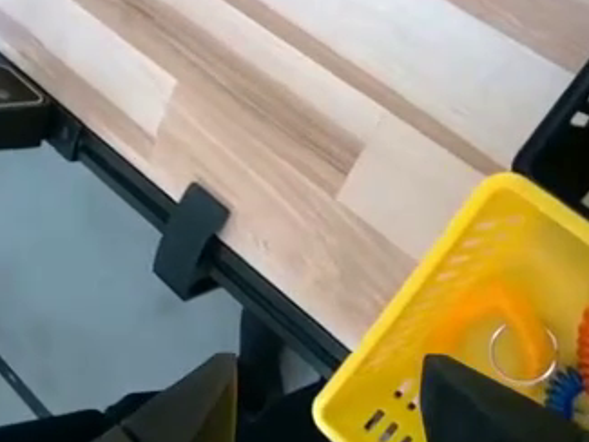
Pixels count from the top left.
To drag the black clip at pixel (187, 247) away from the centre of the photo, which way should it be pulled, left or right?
left

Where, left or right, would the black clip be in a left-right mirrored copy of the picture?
right

